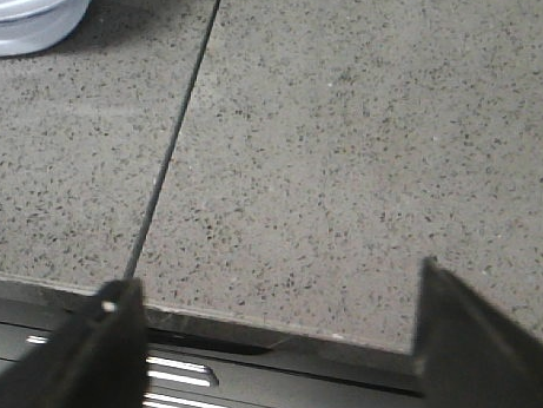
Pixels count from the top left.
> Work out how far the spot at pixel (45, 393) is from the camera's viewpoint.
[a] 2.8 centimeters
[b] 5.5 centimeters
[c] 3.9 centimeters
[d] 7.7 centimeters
[d]
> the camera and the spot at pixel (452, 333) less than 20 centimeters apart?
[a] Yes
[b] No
[a]
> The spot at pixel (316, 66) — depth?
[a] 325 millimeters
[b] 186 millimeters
[a]
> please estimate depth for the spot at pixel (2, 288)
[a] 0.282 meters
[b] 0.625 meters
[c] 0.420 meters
[a]
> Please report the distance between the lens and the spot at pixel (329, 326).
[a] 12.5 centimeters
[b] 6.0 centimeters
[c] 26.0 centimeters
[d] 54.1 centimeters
[c]
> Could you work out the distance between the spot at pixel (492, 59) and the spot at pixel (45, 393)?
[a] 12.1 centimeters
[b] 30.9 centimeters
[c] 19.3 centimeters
[b]
